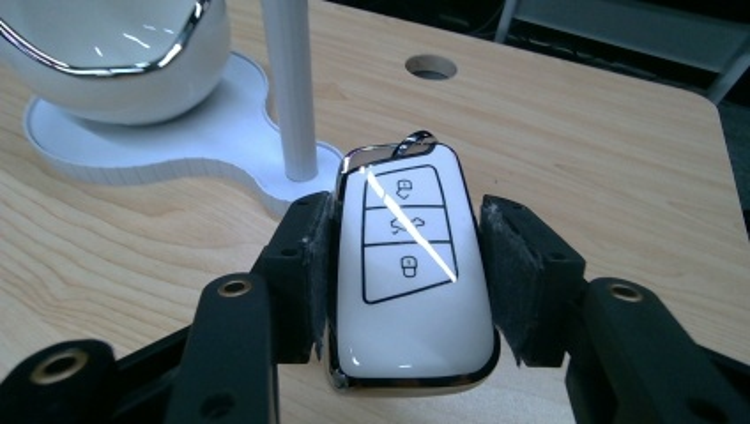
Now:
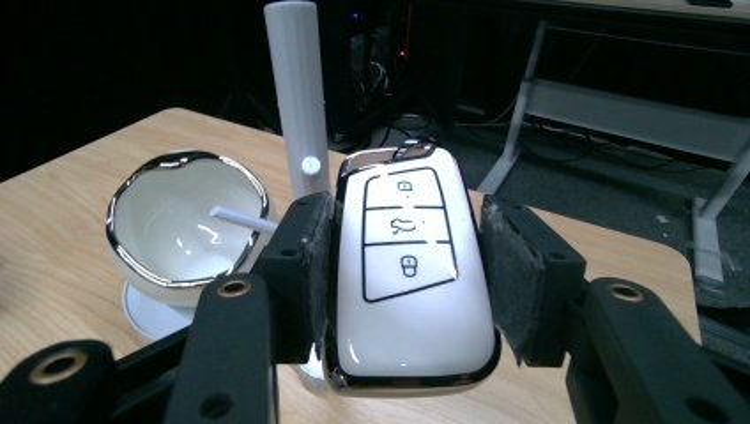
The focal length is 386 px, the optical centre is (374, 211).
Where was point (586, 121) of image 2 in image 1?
[576, 26]
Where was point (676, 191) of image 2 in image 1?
hidden
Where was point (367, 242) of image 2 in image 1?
moved
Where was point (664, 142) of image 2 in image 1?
[654, 50]
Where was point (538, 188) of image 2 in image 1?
hidden
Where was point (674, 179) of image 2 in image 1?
hidden
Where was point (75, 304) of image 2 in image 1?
out of view
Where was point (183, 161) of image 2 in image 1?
out of view
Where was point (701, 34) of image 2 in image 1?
out of view
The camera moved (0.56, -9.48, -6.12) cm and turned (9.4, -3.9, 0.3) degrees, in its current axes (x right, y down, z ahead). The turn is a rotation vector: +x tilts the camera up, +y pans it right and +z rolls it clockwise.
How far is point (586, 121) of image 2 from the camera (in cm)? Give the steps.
Match in image 1: (576, 26)
Lens distortion: small
Corrected for the turn = (576, 26) rotated by (-9.4, 3.9, -0.3) degrees = (596, 92)
Parallax in y = 92 - 121 = -29 px
Pixels from centre = 92 - 211 = -119 px
Depth = (focal length * move down - pixels from centre * move ahead) / parallax = (386 * (-9.48) - (-119) * (-6.12)) / (-29) = (-3659.28 - 728.28) / (-29) = -4387.56 / (-29) = 151.3 cm
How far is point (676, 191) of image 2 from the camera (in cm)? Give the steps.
Match in image 1: hidden, so can't triangulate
Depth: about 162.1 cm
